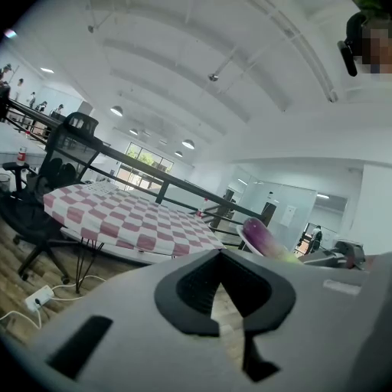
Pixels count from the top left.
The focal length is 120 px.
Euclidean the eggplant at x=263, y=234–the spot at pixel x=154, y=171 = 113.6 centimetres
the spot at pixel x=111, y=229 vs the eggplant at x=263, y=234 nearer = the eggplant at x=263, y=234
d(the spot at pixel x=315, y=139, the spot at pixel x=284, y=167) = 214.8 centimetres
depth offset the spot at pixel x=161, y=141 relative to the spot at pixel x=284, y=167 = 350.1 centimetres
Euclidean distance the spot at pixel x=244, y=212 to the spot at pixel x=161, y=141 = 675.2 centimetres
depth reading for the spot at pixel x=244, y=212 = 161.5 centimetres
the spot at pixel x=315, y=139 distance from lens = 118.7 centimetres
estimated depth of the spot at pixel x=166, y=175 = 118.4 centimetres
